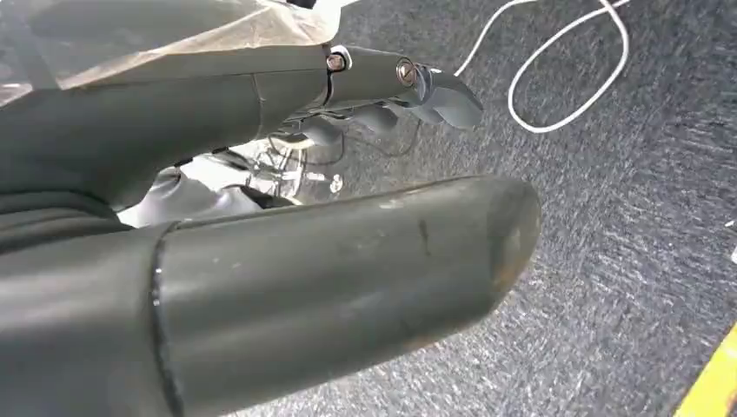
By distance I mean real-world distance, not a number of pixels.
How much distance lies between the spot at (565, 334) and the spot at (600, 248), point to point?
around 14.0 cm
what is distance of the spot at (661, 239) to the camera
around 51.3 cm
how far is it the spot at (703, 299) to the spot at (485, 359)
around 31.1 cm
